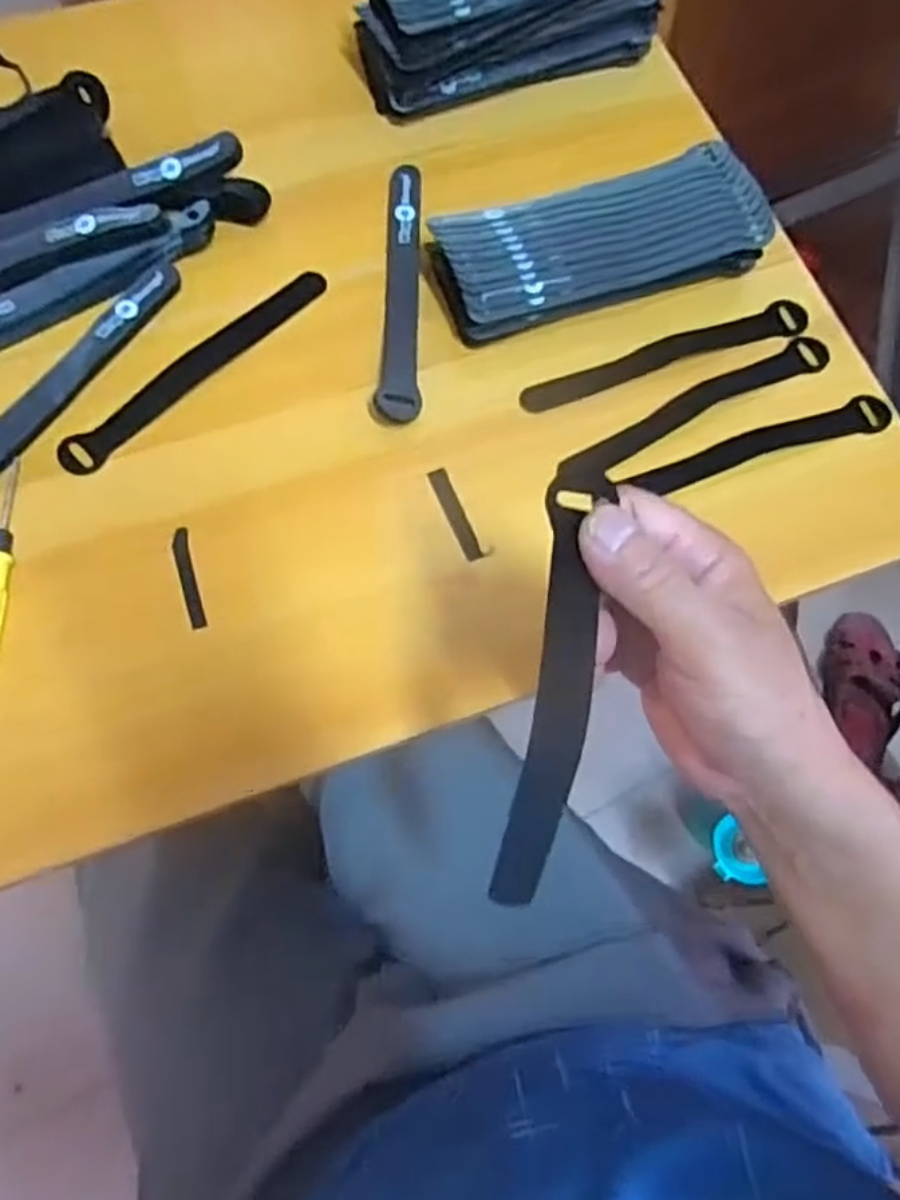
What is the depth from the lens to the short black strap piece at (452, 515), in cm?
47.9
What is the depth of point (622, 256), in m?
0.497
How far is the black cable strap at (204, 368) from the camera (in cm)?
50.0
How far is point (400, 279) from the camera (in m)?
0.511
